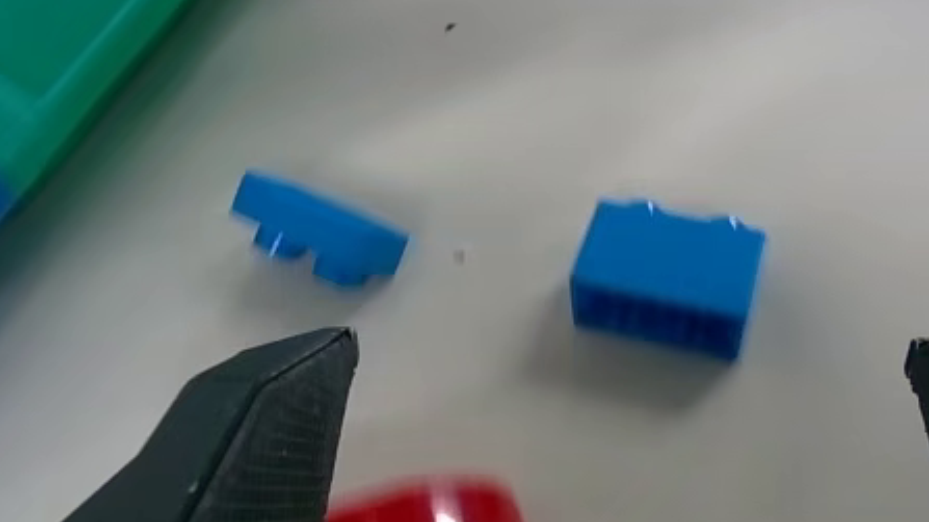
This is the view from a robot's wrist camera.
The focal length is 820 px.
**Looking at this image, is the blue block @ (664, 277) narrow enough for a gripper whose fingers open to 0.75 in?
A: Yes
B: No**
B

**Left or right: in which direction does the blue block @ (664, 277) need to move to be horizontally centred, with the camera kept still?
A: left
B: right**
A

